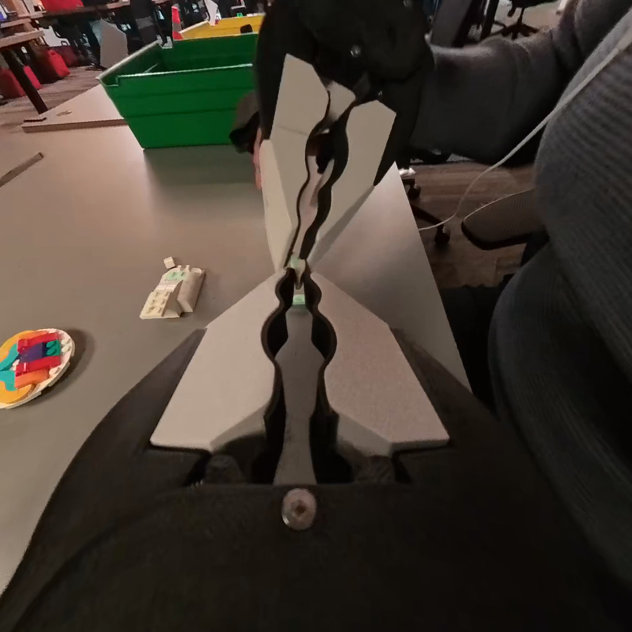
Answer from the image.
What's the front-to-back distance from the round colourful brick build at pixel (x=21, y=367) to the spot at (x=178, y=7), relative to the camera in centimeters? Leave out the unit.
233.3

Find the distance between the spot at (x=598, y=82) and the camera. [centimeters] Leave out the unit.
16.6

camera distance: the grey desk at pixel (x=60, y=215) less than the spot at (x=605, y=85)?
nope

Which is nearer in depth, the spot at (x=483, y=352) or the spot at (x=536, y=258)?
spot at (x=536, y=258)

